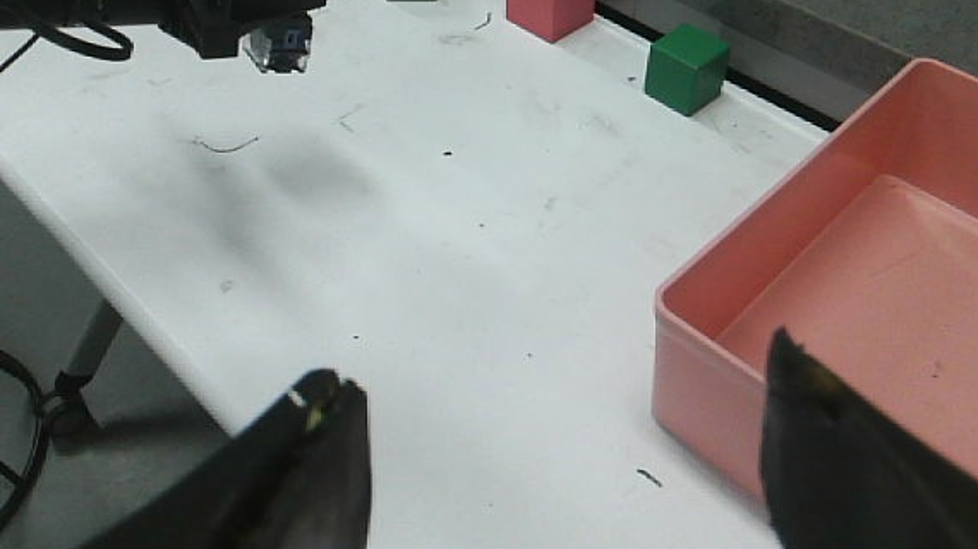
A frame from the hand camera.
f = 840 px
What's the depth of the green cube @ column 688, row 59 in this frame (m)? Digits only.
0.672
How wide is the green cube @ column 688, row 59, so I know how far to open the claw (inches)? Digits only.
2.6
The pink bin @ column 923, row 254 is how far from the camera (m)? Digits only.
0.586
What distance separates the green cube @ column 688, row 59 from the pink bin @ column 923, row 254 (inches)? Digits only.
8.9
